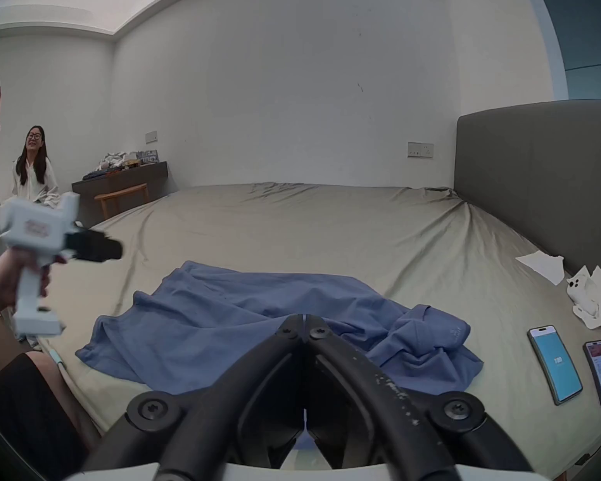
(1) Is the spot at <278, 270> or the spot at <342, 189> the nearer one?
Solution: Looks like the spot at <278, 270>.
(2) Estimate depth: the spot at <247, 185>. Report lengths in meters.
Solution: That's 1.50 m.
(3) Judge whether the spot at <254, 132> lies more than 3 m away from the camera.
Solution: No.
